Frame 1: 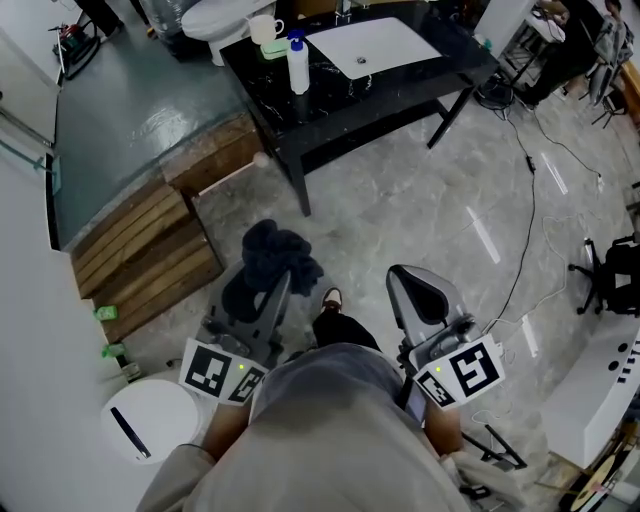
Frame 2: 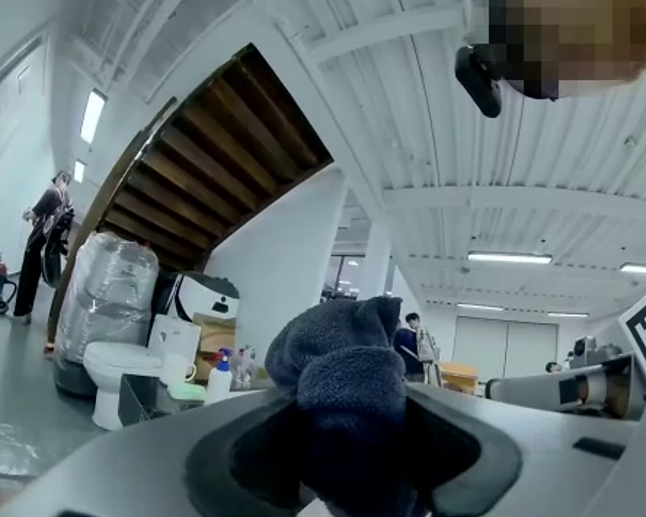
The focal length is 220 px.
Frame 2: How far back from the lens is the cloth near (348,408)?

0.07 m.

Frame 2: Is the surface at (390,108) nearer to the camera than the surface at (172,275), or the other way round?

The surface at (390,108).

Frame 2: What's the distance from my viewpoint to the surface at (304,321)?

0.10 m.

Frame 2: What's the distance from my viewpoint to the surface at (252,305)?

1.96 m.

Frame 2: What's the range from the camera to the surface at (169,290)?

1.72 m.

